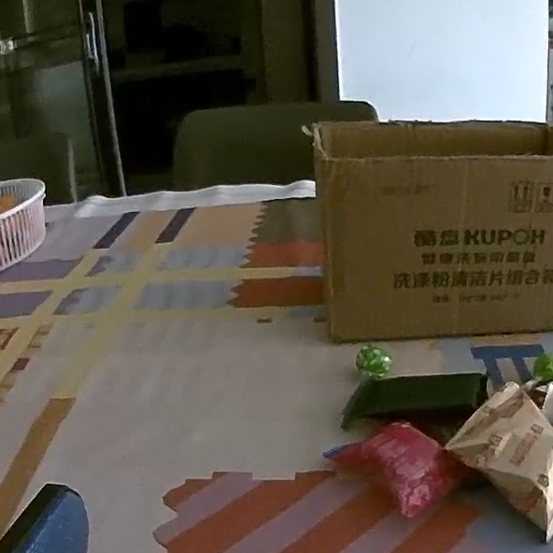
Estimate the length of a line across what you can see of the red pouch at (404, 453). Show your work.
Real span ≈ 3.8 cm
Endpoints: (380, 485), (421, 432)
Span in pixels = √((421 - 380)² + (485 - 432)²) = 67 px
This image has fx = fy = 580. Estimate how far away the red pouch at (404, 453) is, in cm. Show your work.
Distance from the camera = focal length × real span / span in pixels = 580 × 3.8 / 67 = 32.9 cm
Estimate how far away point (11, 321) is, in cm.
53.1
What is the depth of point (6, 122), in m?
1.709
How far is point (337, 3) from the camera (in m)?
1.386
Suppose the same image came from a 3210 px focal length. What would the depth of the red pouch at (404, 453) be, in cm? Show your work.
Distance from the camera = focal length × real span / span in pixels = 3210 × 3.8 / 67 = 182.1 cm
